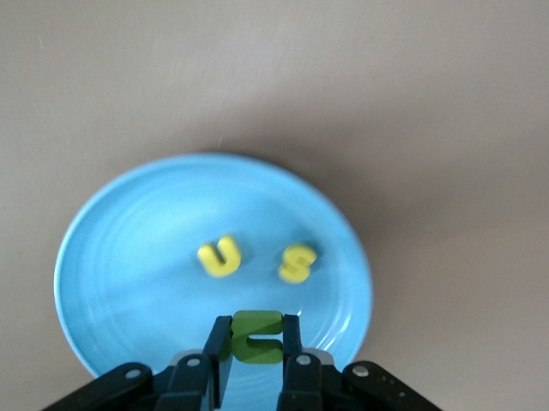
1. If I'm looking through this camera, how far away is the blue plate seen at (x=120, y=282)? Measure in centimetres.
21.9
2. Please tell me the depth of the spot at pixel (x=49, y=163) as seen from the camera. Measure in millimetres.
202
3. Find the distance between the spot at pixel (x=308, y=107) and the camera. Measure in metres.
0.196
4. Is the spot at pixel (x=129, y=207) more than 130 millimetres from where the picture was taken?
Yep
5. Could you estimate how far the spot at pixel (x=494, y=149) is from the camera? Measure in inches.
8.2
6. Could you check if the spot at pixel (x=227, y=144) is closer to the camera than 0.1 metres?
Nope
